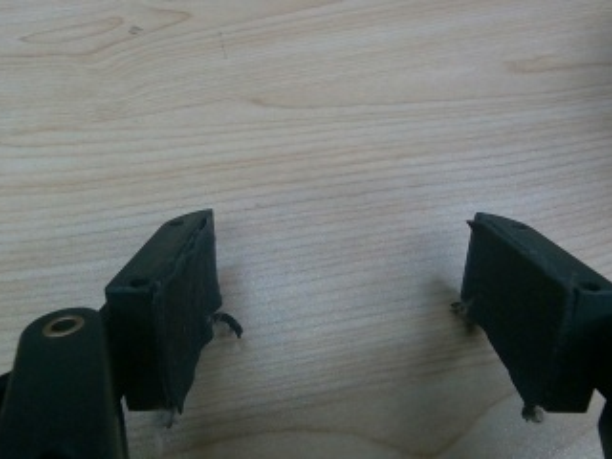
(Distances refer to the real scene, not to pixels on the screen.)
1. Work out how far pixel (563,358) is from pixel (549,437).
3.6 cm
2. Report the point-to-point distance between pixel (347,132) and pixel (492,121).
4.8 cm
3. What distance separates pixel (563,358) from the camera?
6.7 cm
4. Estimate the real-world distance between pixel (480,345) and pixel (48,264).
11.2 cm
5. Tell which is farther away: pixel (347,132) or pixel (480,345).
Pixel (347,132)
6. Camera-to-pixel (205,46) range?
14.9 cm
